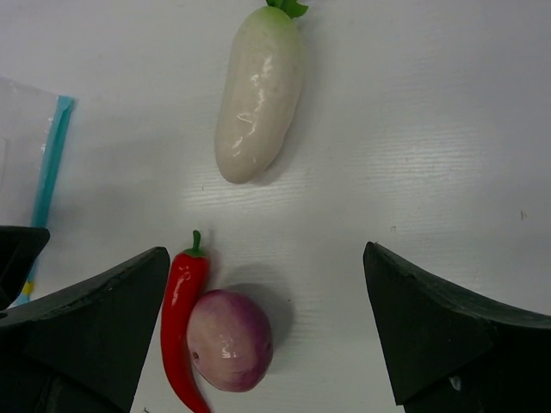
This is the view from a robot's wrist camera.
### In this image, is the long red chili less than 0.29m from the tips of the fingers?
Options: Yes | No
Yes

### Is the round purple-red onion less than 0.2m away from the gripper tips or not?
Options: Yes | No
Yes

